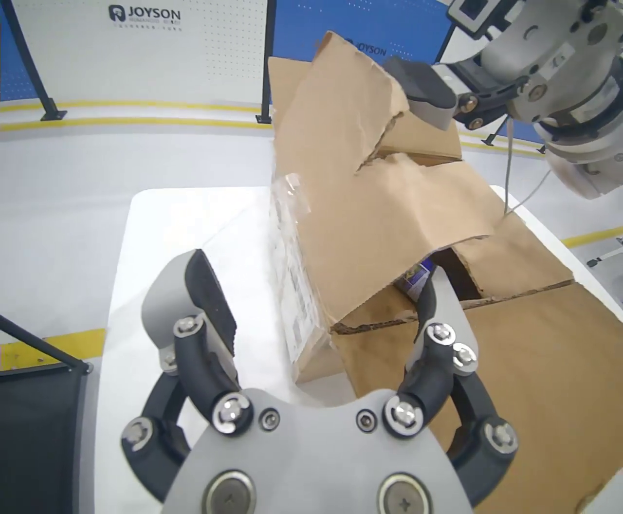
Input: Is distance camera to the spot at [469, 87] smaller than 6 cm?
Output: no
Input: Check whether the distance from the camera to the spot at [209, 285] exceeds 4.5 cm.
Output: yes
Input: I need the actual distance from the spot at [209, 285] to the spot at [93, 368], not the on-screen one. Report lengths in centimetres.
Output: Just about 97 cm.
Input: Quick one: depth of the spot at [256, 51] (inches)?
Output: 62 in.
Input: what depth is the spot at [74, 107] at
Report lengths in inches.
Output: Approximately 58 in.
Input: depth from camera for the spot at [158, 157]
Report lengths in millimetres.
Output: Looks like 1413 mm.
